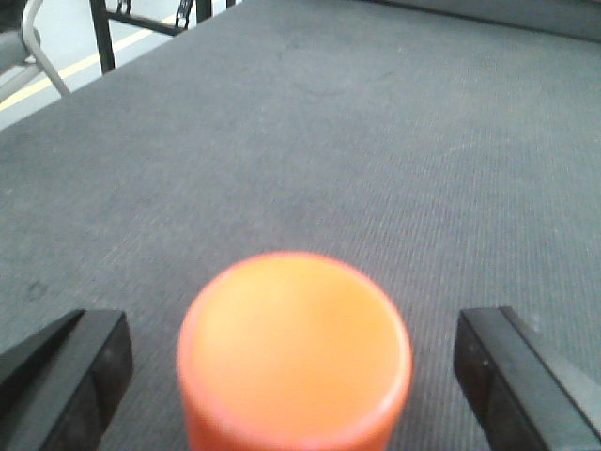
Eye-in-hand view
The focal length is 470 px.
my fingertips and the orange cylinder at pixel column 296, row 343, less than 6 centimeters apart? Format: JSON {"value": true}
